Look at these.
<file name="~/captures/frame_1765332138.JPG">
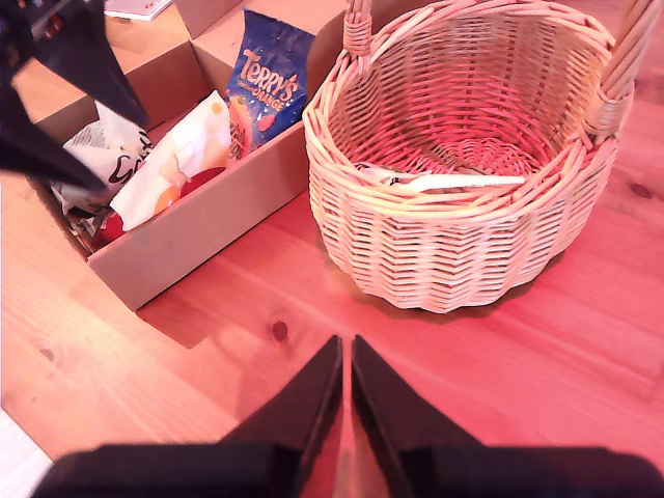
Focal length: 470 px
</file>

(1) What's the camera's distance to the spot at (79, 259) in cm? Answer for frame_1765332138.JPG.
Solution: 41.4 cm
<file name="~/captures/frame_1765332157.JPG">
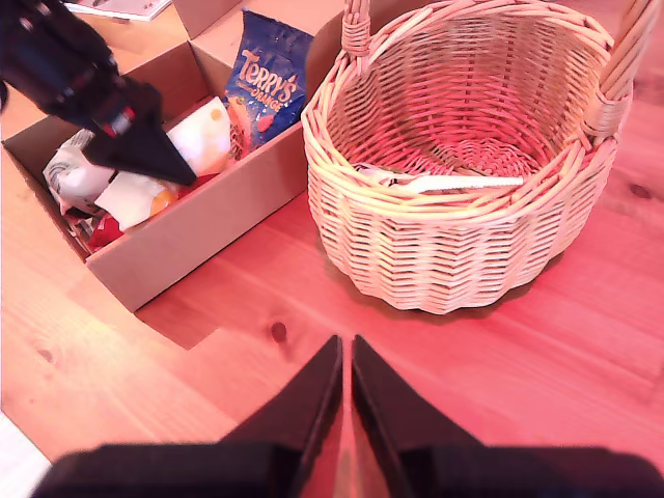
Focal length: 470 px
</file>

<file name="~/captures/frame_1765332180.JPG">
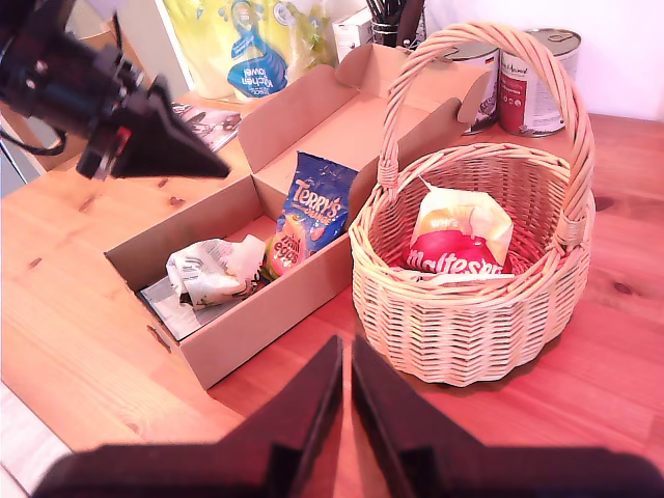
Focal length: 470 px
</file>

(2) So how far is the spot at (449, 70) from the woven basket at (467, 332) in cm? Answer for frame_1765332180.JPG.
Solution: 33.4 cm
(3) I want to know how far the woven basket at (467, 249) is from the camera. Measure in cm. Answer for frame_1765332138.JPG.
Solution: 25.4 cm
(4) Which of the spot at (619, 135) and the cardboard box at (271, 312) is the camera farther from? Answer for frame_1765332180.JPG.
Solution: the spot at (619, 135)
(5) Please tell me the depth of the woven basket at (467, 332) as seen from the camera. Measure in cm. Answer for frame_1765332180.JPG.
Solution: 33.5 cm
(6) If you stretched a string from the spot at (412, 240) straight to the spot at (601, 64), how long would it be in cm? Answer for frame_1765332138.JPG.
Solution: 17.4 cm
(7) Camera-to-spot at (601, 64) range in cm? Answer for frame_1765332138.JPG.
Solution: 29.7 cm
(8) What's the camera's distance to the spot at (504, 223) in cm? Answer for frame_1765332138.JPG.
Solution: 23.6 cm
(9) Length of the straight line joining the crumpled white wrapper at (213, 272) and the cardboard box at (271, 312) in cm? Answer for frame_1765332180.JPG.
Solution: 8.7 cm
